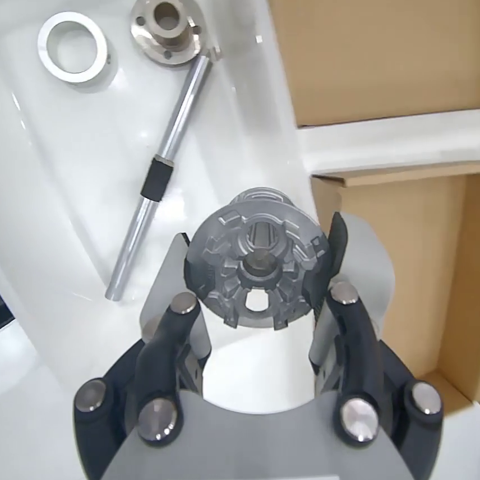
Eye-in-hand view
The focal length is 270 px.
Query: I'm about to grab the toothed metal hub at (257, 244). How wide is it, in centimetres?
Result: 5.7 cm
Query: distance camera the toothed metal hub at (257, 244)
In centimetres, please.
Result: 10.8 cm
